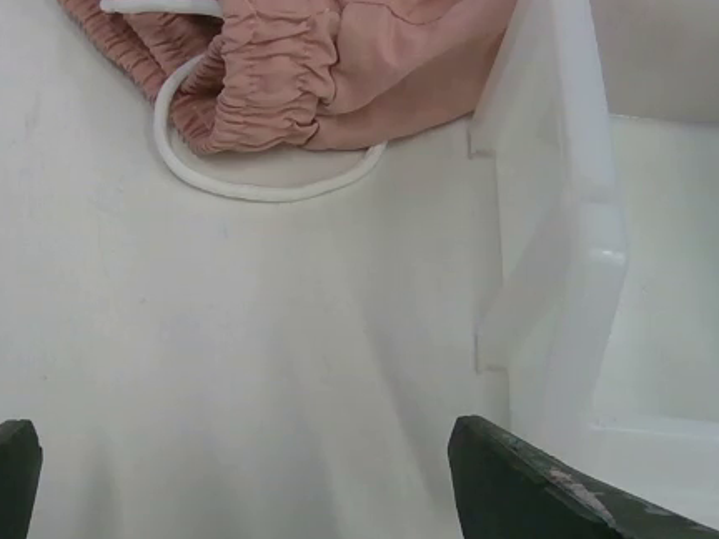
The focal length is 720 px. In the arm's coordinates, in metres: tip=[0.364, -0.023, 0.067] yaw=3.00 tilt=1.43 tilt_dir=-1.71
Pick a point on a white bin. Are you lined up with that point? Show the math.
White bin: pixel (641, 325)
Where the gripper would land, going straight down: (249, 519)
Offset right in the picture ≈ 0.127 m
Offset up in the picture ≈ 0.063 m
Picture right, in the arm's axes = (cos(yaw), sin(yaw)) = (cos(3.00), sin(3.00)) = (-0.990, 0.141)
Picture up, in the arm's axes = (-sin(yaw), cos(yaw)) = (-0.141, -0.990)
Move = offset right × picture right + offset up × picture up = 0.127 × (-0.990, 0.141) + 0.063 × (-0.141, -0.990) = (-0.135, -0.044) m
Target = tip + move = (0.364, -0.023) + (-0.135, -0.044) = (0.229, -0.067) m
Distance to move = √((-0.135)² + (-0.044)²) = 0.142 m
Lined up (within 0.02 m)? 0.142 ≥ 0.02, so no
